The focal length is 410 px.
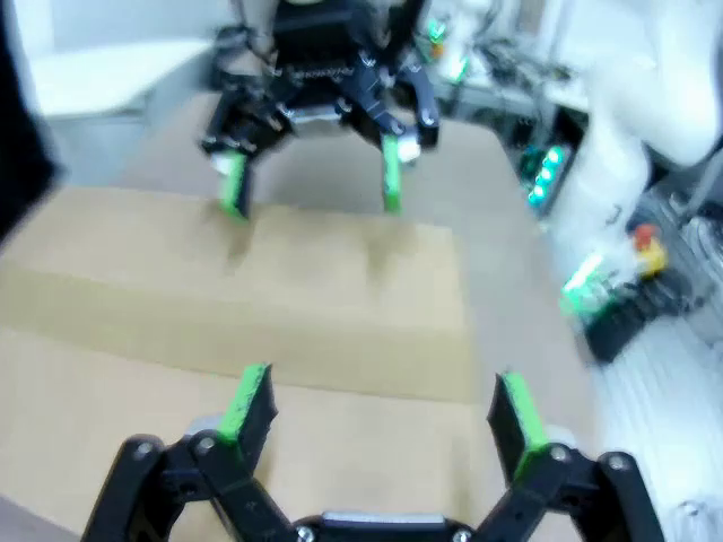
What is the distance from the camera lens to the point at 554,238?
2.134 feet

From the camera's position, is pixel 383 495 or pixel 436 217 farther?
pixel 436 217

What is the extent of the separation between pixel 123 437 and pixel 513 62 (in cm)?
206.7

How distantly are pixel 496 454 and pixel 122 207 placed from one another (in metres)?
0.35

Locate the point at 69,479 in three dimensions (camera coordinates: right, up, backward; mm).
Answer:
(-130, -90, -133)

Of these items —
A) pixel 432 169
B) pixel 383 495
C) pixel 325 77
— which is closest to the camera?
pixel 383 495

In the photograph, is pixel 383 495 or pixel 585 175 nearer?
pixel 383 495

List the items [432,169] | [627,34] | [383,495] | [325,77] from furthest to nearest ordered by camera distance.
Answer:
[627,34] > [432,169] > [325,77] > [383,495]

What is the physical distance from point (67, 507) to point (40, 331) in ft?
0.37

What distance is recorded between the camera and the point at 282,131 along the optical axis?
0.25 metres

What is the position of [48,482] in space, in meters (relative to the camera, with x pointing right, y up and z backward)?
(-0.141, -0.092, -0.128)

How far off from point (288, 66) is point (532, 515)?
277 mm

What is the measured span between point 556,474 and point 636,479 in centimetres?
2.2

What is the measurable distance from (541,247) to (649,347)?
342mm

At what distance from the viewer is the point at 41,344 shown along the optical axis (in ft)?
0.59

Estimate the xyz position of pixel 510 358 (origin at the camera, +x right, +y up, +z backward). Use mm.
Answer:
(139, -77, -364)

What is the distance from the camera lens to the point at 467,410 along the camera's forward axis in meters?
0.20

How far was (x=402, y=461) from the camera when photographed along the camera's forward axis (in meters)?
0.18

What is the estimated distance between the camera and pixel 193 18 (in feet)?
7.24

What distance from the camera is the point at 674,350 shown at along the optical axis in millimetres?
604

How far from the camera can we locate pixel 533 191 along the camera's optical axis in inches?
83.59

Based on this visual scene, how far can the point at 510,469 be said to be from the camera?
0.11 m

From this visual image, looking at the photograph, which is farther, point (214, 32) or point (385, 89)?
point (214, 32)
